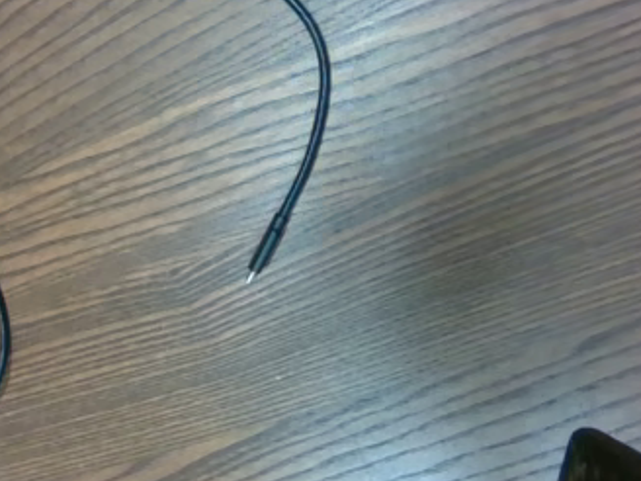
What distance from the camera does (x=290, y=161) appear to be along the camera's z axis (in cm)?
29.6

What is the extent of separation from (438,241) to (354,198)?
1.68 inches

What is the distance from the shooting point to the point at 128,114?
30.1 cm

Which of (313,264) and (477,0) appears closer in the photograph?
(477,0)

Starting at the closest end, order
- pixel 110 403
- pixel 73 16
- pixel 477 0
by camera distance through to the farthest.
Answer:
pixel 477 0 < pixel 73 16 < pixel 110 403

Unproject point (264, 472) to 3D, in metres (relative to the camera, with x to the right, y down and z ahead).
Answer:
(-0.030, 0.120, 0.329)

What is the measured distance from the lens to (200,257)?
12.21 inches

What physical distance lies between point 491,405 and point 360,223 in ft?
0.345

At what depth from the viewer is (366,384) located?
0.313 meters

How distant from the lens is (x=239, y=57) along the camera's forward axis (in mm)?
289

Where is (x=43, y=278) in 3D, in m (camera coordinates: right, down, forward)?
(-0.147, 0.020, 0.323)

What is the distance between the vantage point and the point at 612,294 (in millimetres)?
291

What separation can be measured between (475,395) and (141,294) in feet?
0.558

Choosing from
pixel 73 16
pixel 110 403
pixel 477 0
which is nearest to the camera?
pixel 477 0

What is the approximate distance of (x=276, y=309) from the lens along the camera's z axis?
31.1 cm

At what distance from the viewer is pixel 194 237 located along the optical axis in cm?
30.9

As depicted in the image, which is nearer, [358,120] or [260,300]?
[358,120]

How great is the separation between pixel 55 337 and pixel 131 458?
0.255 feet

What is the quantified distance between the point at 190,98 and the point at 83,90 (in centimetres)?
5.6

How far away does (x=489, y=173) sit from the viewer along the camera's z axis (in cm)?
28.7

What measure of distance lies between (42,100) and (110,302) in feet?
0.355

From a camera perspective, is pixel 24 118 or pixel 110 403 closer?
pixel 24 118

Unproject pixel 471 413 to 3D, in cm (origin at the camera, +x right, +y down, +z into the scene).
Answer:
(7.0, 8.2, 31.0)
